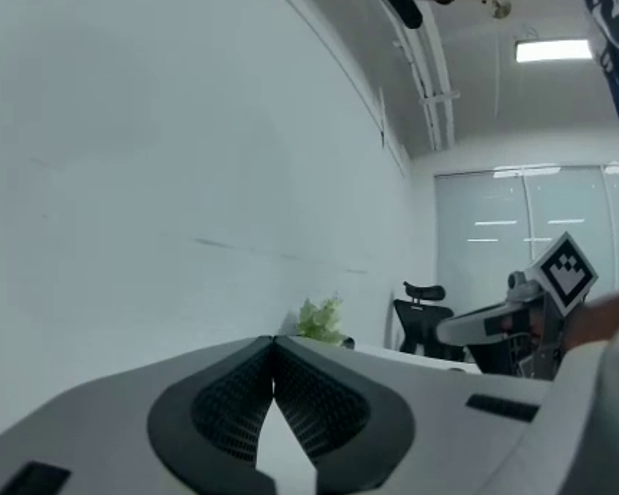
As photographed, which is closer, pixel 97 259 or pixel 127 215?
pixel 97 259

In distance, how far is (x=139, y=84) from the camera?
10.27 inches

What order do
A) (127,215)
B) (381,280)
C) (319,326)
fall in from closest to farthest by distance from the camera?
(127,215)
(319,326)
(381,280)

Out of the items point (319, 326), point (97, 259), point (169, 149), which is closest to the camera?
point (97, 259)

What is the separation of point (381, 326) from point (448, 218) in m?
1.638

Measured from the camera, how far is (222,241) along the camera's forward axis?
1.469ft

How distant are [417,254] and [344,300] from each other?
6.148 feet

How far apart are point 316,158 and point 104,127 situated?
0.658 meters

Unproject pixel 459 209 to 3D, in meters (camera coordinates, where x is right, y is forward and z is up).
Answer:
(1.765, 2.347, 0.410)

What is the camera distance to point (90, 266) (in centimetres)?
23.2

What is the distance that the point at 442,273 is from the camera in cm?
236.3

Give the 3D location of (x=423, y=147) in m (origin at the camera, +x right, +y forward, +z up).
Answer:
(1.557, 2.652, 1.293)

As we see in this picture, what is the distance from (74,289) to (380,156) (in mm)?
1695

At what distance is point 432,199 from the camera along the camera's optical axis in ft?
8.231

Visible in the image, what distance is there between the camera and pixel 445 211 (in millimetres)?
2442

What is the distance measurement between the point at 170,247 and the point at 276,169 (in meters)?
0.363

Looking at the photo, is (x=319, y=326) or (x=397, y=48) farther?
(x=397, y=48)

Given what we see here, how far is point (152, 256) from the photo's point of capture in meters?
0.320

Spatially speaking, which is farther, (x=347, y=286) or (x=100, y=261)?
(x=347, y=286)

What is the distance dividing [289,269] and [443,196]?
8.446ft

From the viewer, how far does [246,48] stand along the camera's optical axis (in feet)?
1.521

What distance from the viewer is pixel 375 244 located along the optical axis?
135.8 centimetres

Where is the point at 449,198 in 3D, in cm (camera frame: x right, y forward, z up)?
(169.5, 243.0, 56.1)
